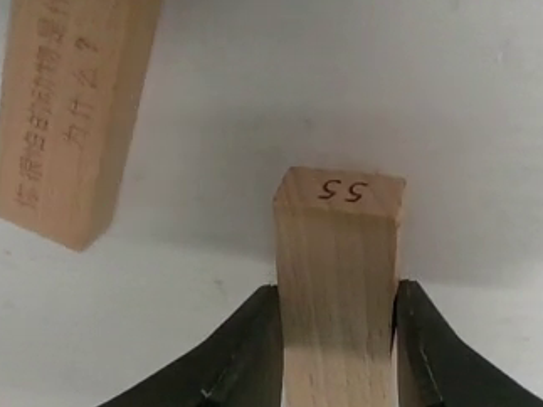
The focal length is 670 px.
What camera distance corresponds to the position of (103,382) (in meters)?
0.199

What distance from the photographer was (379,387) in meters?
0.155

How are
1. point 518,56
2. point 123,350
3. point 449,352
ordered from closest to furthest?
1. point 449,352
2. point 518,56
3. point 123,350

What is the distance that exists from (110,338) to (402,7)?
0.394 ft

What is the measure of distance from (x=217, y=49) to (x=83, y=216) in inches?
1.93

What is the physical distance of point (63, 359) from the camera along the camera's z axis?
7.85 inches

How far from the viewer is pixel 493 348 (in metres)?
0.156

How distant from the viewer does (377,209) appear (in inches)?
5.18

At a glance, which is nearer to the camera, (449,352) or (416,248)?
(449,352)

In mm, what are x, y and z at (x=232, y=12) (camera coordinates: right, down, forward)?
(-8, -40, 141)

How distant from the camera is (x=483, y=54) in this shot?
0.128 meters

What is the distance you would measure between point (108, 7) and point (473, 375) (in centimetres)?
9.7

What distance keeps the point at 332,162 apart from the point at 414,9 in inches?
1.49

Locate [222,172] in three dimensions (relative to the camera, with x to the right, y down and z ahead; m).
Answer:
(-0.011, -0.007, 0.157)

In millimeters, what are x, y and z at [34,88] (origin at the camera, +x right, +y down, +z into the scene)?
(-49, -24, 147)

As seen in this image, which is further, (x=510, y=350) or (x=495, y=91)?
(x=510, y=350)

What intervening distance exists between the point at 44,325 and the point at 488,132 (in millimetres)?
134

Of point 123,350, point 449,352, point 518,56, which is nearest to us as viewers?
point 449,352

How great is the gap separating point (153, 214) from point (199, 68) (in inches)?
1.58

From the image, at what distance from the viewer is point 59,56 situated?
0.142 metres

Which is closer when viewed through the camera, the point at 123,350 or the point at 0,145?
the point at 0,145

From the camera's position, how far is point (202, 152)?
0.157 metres

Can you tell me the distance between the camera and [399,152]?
0.142 meters
